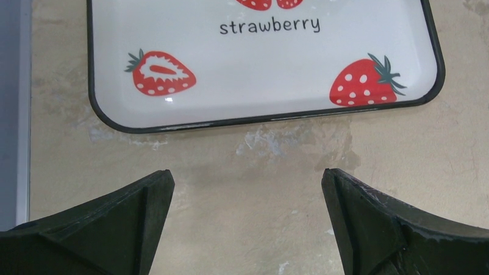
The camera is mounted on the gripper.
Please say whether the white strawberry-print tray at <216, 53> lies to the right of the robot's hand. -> no
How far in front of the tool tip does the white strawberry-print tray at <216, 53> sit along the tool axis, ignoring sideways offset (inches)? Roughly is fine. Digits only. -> 6
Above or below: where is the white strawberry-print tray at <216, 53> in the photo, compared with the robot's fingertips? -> above
